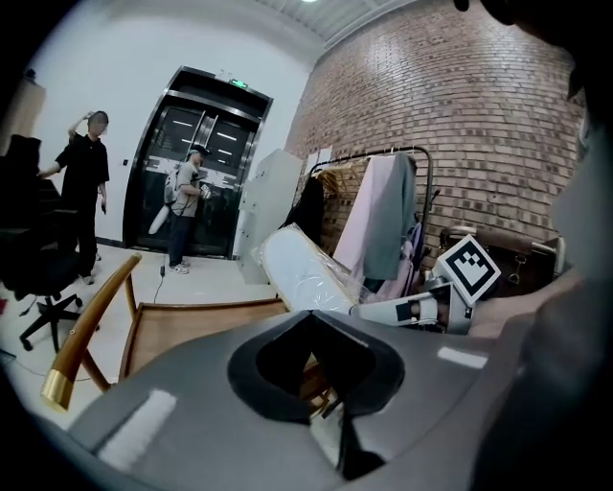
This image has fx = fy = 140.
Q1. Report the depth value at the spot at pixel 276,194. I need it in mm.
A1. 1810 mm

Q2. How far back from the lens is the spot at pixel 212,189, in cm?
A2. 221.2 cm

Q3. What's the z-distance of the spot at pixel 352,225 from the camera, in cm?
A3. 58.2 cm

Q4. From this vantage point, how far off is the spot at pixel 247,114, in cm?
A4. 202.2 cm

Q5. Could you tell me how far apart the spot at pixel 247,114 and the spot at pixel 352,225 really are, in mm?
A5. 2995 mm

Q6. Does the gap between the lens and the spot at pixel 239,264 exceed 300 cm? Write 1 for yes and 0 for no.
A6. 0

